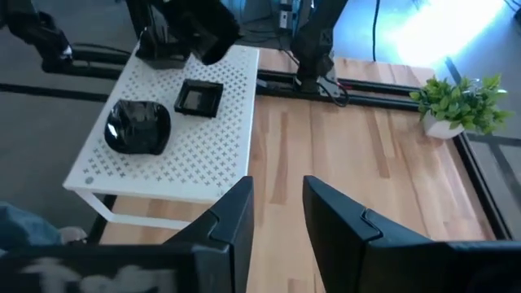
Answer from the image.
How far is the fingertip position from the small black square mini plate at (198, 101)? Use metres.

The distance from the fingertips to the small black square mini plate at (198, 101) is 0.328 m.

How far is the fingertip position from the glossy dark mini shaped plate at (138, 120)? Use metres.

The distance from the fingertips to the glossy dark mini shaped plate at (138, 120) is 0.310 m.

